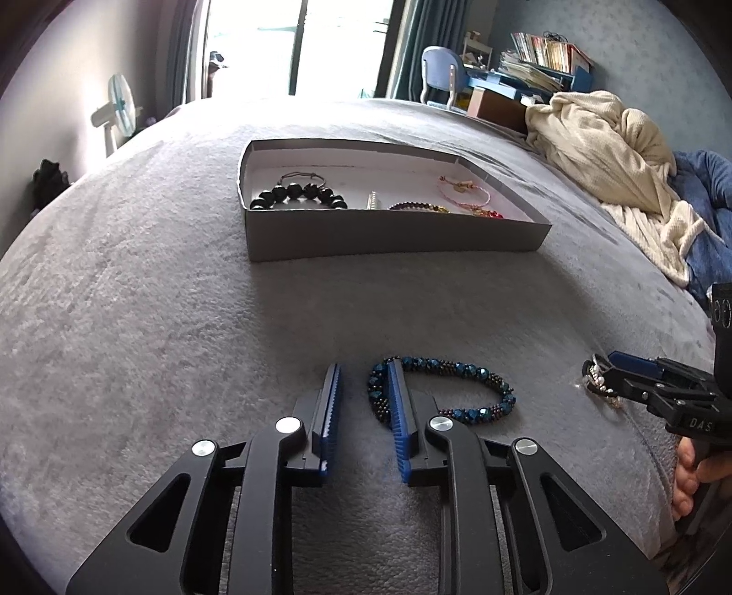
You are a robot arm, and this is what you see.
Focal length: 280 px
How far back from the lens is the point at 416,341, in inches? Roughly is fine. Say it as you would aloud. Six inches.
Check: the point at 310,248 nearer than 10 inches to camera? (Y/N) Y.
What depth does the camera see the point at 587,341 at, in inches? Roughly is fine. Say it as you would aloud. Seven inches.
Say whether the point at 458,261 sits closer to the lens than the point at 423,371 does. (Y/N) N.
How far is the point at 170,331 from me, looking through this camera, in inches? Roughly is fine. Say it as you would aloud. Five inches.
